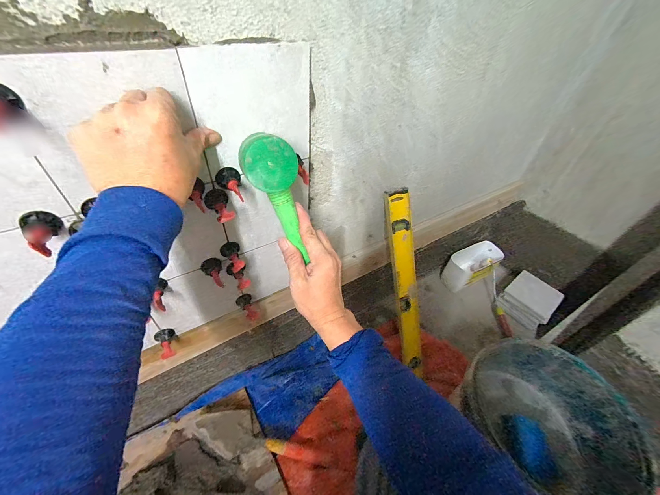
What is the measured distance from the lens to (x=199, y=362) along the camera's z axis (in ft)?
2.229

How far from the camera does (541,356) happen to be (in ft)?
2.272

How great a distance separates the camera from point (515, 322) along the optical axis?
41.67 inches

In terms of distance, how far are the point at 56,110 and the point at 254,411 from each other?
806 mm

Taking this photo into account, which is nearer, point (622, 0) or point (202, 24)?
point (202, 24)

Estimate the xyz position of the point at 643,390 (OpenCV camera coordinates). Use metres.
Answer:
(0.762, 0.348, 0.682)

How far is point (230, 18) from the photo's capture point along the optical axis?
29.6cm

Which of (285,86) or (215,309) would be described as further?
(215,309)

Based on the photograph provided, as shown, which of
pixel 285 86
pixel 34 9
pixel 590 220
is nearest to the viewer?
pixel 34 9

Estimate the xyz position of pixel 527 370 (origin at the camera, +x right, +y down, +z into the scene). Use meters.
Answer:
(0.510, 0.317, 0.723)

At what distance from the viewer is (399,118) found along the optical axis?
1.715ft

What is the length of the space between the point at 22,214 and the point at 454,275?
1.180 m

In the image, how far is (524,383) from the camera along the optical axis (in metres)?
0.735

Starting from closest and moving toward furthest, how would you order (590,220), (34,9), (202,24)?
(34,9)
(202,24)
(590,220)

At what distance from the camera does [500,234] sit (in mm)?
1272

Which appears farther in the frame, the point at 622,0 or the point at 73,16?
the point at 622,0

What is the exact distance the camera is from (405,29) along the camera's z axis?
0.414m

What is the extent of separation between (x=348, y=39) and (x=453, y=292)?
3.281 ft

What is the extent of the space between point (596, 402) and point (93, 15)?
1.034 metres

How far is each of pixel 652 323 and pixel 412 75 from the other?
76.6 centimetres

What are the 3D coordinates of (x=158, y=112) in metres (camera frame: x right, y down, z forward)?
(-0.149, -0.116, 0.243)

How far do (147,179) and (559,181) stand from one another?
3.782ft

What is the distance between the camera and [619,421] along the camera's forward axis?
590 millimetres
